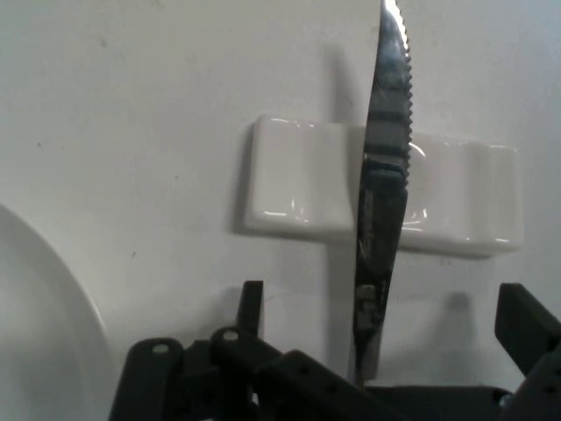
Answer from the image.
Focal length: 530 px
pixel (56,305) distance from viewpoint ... 17.1cm
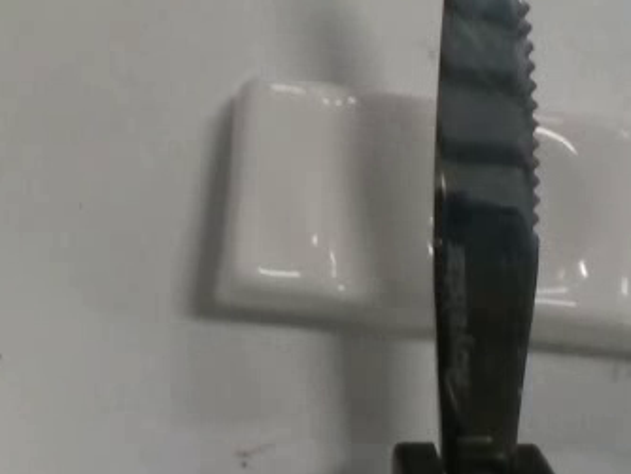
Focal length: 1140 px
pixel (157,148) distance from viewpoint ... 21.2cm
